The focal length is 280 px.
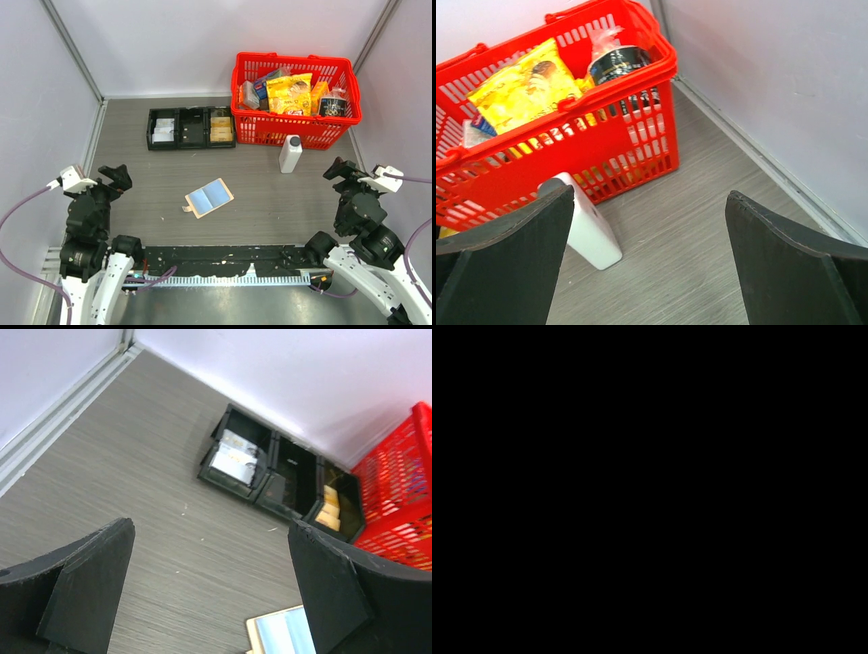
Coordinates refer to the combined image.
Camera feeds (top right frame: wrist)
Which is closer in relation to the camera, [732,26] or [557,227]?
[557,227]

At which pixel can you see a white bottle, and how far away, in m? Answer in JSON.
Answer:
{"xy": [591, 231], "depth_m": 0.367}

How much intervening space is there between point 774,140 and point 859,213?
0.163 metres

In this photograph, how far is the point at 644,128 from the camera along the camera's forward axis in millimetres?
424

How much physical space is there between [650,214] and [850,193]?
29.5cm

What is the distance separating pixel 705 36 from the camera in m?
0.529

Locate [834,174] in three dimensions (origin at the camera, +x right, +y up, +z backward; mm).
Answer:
(247, -17, -377)

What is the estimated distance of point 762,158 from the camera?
0.501 meters

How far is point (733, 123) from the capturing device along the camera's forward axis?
566 millimetres

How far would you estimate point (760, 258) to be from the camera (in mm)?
102

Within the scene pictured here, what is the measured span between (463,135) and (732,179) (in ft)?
1.686

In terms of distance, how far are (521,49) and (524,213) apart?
1.810 ft

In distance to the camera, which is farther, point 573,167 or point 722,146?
point 722,146

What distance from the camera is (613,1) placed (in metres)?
0.547

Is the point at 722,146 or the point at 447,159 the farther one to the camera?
the point at 722,146

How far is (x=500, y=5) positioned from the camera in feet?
1.781

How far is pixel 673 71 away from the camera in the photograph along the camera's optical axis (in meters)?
0.351

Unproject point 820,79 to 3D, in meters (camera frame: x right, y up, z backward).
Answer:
(0.197, 0.096, -0.327)
